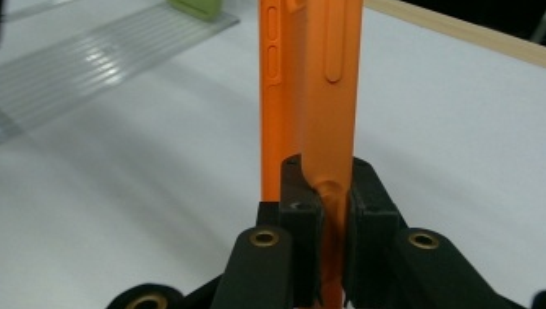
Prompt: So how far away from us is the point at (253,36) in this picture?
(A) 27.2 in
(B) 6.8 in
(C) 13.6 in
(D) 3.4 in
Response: C

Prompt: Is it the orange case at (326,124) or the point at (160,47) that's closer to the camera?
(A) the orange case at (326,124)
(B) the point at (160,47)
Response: A

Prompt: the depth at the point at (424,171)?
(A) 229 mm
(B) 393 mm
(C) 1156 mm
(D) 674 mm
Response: A

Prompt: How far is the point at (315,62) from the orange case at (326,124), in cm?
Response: 1.3 cm

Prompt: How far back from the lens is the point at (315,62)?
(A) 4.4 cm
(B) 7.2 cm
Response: B

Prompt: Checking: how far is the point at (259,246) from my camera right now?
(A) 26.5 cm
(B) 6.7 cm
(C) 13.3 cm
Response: B

